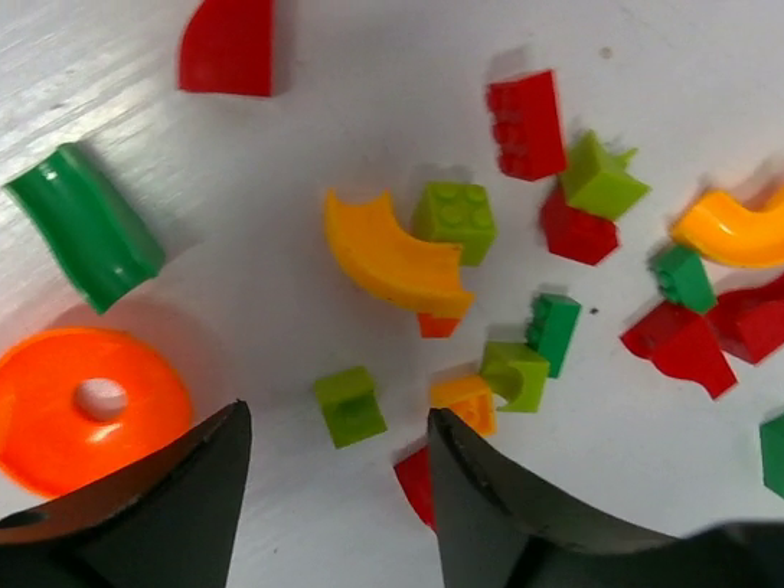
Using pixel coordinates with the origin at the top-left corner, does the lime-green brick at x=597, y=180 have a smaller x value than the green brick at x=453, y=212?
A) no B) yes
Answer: A
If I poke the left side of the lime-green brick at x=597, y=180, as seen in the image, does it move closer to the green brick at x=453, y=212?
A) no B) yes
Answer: A
